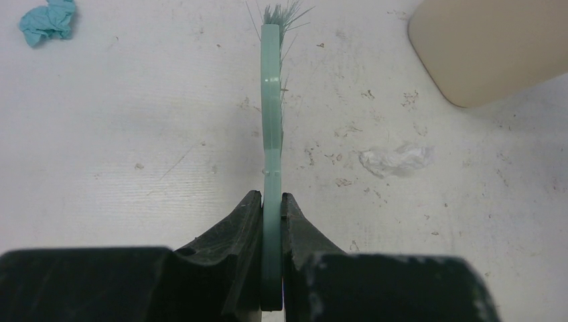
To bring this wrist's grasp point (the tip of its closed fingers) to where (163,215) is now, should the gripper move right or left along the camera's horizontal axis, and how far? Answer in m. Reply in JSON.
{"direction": "left", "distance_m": 0.120}

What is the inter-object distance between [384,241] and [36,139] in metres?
0.404

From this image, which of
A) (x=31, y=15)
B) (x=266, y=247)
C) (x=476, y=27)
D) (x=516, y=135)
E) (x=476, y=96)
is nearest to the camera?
(x=266, y=247)

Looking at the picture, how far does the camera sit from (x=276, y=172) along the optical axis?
0.423 ft

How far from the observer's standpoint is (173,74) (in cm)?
33.9

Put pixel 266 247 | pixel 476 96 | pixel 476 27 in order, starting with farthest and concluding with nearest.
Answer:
1. pixel 476 96
2. pixel 476 27
3. pixel 266 247

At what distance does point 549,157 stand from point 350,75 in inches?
14.63

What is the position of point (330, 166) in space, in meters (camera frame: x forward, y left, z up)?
(0.367, -0.061, -0.002)

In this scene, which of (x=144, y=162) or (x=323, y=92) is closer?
(x=144, y=162)

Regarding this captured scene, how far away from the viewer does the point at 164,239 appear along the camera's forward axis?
0.301 m

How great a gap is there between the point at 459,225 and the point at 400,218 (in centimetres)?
9.5

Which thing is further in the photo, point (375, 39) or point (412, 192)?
point (375, 39)

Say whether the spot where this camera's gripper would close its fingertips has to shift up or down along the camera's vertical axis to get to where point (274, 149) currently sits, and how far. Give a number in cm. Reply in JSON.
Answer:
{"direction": "up", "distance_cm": 2.4}

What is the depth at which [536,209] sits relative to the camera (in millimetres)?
443

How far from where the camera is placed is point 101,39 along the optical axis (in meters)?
0.326

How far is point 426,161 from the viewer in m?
0.407

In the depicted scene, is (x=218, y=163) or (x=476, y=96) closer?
(x=218, y=163)

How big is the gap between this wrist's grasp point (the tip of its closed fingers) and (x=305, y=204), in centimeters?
20.4

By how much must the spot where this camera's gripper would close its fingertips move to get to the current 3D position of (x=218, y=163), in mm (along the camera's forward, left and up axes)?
(182, 68, 18)

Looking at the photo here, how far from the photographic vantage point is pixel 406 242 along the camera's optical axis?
0.373 metres

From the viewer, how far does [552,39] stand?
29.1cm

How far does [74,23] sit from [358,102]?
0.354m

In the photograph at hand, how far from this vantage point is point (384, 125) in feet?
1.319

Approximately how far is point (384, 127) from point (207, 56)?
251 millimetres

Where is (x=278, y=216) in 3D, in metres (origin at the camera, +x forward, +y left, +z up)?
(0.111, 0.001, -0.020)

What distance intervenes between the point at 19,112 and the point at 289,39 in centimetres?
31.6

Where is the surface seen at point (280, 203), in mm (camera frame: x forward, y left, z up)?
(118, 1, -16)
